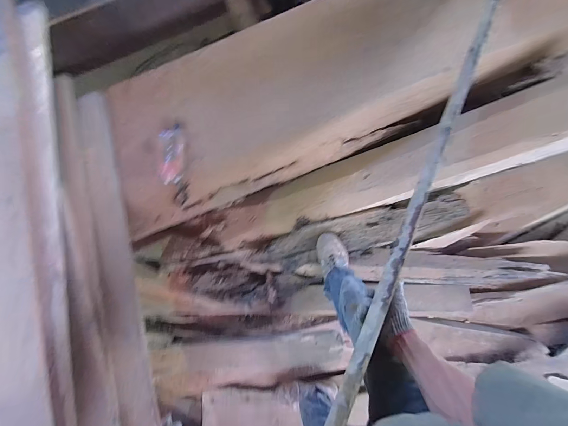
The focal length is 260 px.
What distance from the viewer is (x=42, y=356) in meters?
0.631

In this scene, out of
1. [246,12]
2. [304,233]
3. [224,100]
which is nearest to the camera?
[224,100]

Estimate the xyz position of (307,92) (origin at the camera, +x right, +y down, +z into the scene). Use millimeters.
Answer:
(91, -472, 1040)

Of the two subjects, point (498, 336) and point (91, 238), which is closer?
point (91, 238)

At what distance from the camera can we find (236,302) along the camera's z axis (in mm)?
1141

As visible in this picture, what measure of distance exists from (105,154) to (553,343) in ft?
5.763

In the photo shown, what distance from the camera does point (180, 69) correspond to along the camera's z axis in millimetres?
918

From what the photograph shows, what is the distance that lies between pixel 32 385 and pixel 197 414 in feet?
2.348

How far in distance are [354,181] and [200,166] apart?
22.70 inches

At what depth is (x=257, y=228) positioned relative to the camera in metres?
1.146

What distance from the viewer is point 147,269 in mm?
1199

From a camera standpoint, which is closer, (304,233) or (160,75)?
(160,75)

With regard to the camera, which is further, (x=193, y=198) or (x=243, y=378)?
(x=243, y=378)

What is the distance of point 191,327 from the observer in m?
1.157

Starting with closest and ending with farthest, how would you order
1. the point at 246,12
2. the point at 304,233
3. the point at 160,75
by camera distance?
the point at 160,75, the point at 304,233, the point at 246,12

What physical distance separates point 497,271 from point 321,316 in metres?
0.716

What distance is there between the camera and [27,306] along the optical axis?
644 mm

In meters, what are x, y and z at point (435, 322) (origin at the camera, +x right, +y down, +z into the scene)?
(0.608, 0.439, 1.061)

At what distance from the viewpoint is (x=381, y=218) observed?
42.60 inches

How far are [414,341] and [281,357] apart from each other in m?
0.696

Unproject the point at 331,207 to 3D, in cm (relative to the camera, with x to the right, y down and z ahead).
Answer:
(19.5, -2.4, 107.7)

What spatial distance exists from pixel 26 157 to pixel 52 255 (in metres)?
0.251

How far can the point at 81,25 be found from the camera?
1.020 metres
